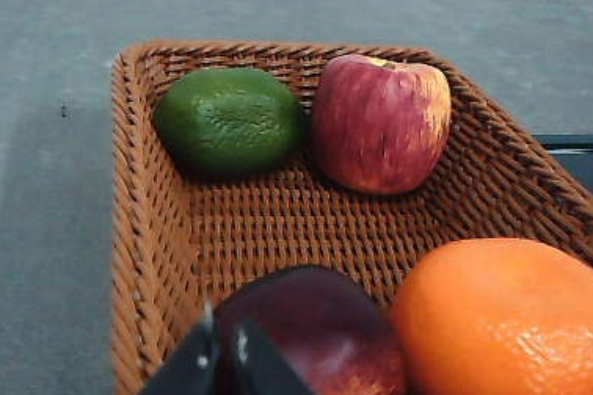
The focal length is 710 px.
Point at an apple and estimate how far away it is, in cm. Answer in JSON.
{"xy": [383, 121], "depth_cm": 34.4}
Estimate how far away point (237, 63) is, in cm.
41.4
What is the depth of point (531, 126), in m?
0.504
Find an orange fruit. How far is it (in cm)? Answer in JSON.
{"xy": [513, 337], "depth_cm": 21.7}
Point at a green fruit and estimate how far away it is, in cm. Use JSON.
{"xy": [228, 121], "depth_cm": 35.5}
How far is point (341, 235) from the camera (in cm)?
35.2
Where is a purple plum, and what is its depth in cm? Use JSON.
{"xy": [330, 337], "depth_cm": 20.8}
